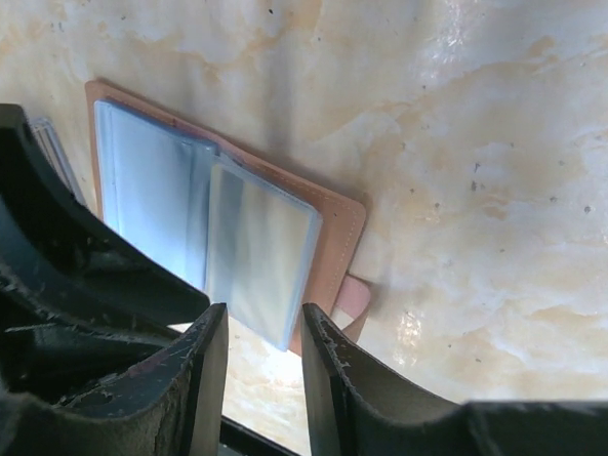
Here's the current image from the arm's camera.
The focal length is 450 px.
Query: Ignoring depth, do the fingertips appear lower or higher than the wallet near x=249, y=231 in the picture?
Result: lower
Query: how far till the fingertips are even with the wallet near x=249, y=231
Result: 6.2cm
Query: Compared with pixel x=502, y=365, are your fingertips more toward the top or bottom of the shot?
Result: top
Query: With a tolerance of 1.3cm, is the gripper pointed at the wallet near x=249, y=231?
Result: no
